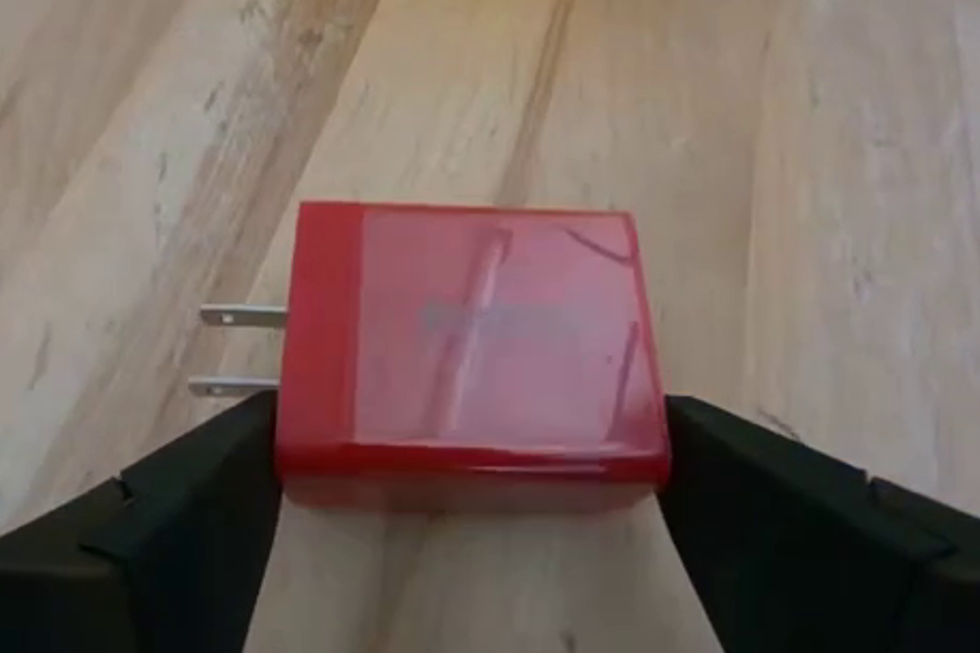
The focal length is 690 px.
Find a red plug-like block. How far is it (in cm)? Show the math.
Position in the image: (471, 401)
Opposite edges: (286, 353), (656, 364)
Size in the image = sqrt((656 - 286)^2 + (364 - 353)^2) = 370 px
True size ≈ 5.3 cm
Distance = focal length * true size / size in the image = 690 * 5.3 / 370 = 9.9 cm
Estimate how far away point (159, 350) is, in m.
0.127
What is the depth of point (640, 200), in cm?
14.4
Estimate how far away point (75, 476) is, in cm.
11.7
